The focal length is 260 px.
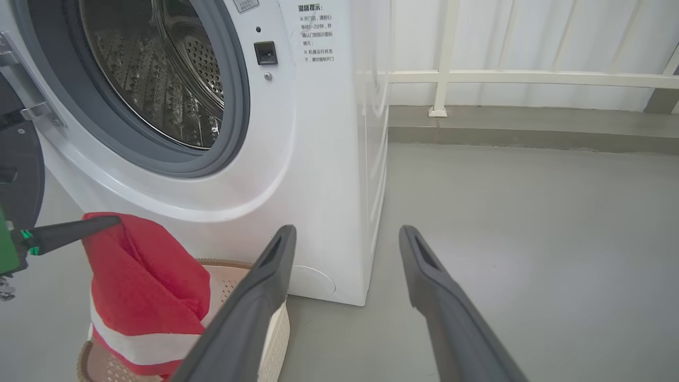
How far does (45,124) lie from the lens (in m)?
0.390

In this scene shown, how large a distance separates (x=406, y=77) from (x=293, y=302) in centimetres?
84.8

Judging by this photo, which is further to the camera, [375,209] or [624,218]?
[624,218]

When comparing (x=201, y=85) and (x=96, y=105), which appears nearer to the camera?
(x=96, y=105)

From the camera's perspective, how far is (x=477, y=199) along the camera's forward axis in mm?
739

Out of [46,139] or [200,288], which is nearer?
[200,288]

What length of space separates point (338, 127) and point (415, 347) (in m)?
0.391

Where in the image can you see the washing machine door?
(18,175)

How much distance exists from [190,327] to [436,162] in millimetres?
839

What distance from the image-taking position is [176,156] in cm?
42.3

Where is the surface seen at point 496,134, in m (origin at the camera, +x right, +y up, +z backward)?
(0.593, 0.200, -0.960)

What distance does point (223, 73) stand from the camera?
0.283m

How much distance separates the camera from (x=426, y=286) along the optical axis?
0.080 meters

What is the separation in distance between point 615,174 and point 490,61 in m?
0.556

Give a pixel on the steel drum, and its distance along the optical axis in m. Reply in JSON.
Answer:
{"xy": [159, 80], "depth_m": 0.547}

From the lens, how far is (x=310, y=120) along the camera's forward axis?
27.8cm

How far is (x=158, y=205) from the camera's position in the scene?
18.16 inches

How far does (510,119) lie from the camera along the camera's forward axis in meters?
1.001

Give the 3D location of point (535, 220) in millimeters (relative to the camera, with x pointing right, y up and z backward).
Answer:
(500, -80, -647)
